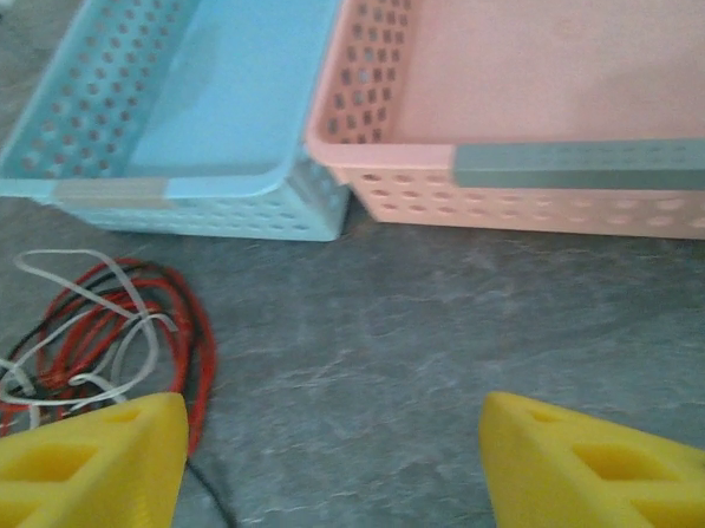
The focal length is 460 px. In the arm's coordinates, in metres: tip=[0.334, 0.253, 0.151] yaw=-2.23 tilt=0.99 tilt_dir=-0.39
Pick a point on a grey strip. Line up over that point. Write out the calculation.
Grey strip: at (655, 164)
Spot straight below the gripper: (447, 451)
Offset right in the image ~ 0.086 m
Offset up in the image ~ 0.073 m
Image right, in the arm's axes = (cos(yaw), sin(yaw)) = (cos(-2.23), sin(-2.23)) = (-0.612, -0.790)
Image up, in the arm's axes = (-sin(yaw), cos(yaw)) = (0.790, -0.612)
Move = offset right * image right + offset up * image up = 0.086 * (-0.612, -0.790) + 0.073 * (0.790, -0.612) = (0.005, -0.113) m
Target = tip + move = (0.334, 0.253) + (0.005, -0.113) = (0.339, 0.140) m
Length of the move = sqrt(0.005**2 + (-0.113)**2) = 0.113 m
Lined up before the move (within 0.02 m)? 0.113 >= 0.02, so no
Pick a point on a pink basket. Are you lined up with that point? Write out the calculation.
Pink basket: at (457, 58)
Spot straight below the gripper: (447, 451)
Offset right in the image ~ 0.034 m
Offset up in the image ~ 0.224 m
Image right, in the arm's axes = (cos(yaw), sin(yaw)) = (cos(-2.23), sin(-2.23)) = (-0.612, -0.790)
Image up, in the arm's axes = (-sin(yaw), cos(yaw)) = (0.790, -0.612)
Move = offset right * image right + offset up * image up = 0.034 * (-0.612, -0.790) + 0.224 * (0.790, -0.612) = (0.156, -0.164) m
Target = tip + move = (0.334, 0.253) + (0.156, -0.164) = (0.490, 0.089) m
Length of the move = sqrt(0.156**2 + (-0.164)**2) = 0.226 m
Lined up (within 0.02 m)? 0.226 >= 0.02, so no
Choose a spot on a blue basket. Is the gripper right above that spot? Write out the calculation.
Blue basket: at (163, 121)
Spot straight below the gripper: (447, 451)
Offset right in the image ~ -0.195 m
Offset up in the image ~ 0.246 m
Image right, in the arm's axes = (cos(yaw), sin(yaw)) = (cos(-2.23), sin(-2.23)) = (-0.612, -0.790)
Image up, in the arm's axes = (-sin(yaw), cos(yaw)) = (0.790, -0.612)
Move = offset right * image right + offset up * image up = -0.195 * (-0.612, -0.790) + 0.246 * (0.790, -0.612) = (0.314, 0.003) m
Target = tip + move = (0.334, 0.253) + (0.314, 0.003) = (0.648, 0.256) m
Length of the move = sqrt(0.314**2 + 0.003**2) = 0.314 m
Lined up (within 0.02 m)? 0.314 >= 0.02, so no
